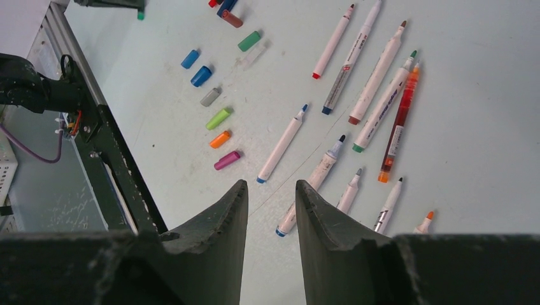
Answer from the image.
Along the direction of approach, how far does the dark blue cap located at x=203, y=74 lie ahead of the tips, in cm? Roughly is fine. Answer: 26 centimeters
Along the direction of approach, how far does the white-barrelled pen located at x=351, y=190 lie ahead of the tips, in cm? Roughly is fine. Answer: 7 centimeters
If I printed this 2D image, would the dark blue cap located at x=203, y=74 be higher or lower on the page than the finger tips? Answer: Higher
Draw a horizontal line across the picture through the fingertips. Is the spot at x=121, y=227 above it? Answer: Nope
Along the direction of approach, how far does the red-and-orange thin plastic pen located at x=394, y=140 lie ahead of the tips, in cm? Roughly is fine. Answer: 10 centimeters
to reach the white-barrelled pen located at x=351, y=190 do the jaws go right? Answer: Yep
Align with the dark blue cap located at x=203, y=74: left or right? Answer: Left
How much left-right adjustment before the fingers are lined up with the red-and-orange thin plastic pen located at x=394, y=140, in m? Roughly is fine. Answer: 0.12 meters right
